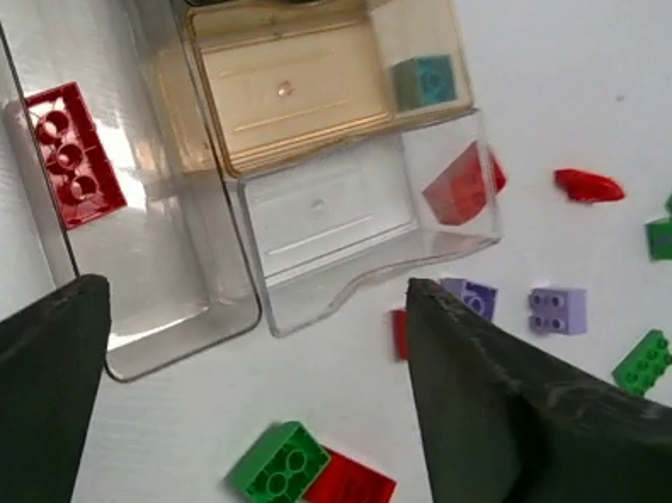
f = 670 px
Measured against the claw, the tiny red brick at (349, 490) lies right.
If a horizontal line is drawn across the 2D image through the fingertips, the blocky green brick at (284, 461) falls below it.
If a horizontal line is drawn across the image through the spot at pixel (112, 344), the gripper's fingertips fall above it.
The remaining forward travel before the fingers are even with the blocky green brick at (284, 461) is 4.6 centimetres.
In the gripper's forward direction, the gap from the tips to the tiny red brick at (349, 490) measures 4.1 centimetres.
